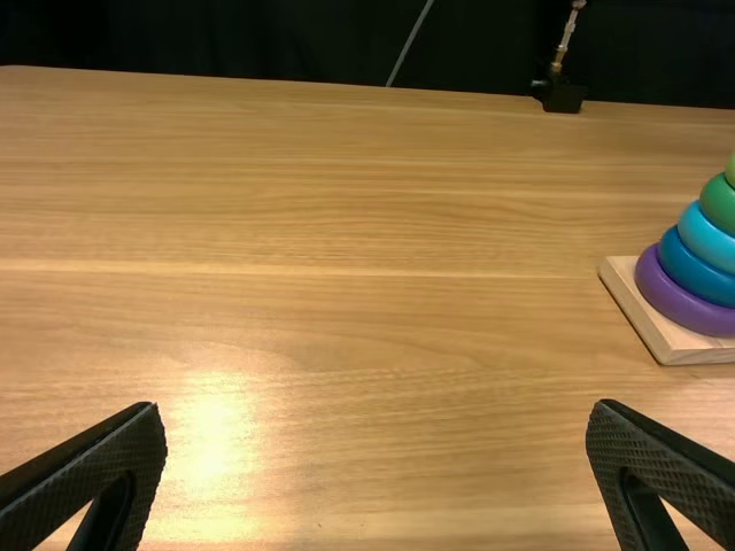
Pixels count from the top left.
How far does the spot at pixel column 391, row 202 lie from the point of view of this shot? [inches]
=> Estimated at 15.0 in.
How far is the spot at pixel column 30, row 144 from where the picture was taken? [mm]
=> The camera is 406 mm from the spot at pixel column 30, row 144.
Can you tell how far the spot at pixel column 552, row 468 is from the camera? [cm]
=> The spot at pixel column 552, row 468 sits about 21.9 cm away.
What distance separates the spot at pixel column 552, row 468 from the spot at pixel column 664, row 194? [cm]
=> About 33.4 cm.
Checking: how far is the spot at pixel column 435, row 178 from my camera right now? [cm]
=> 41.6 cm or so.
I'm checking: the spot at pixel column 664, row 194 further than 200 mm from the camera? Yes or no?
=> Yes
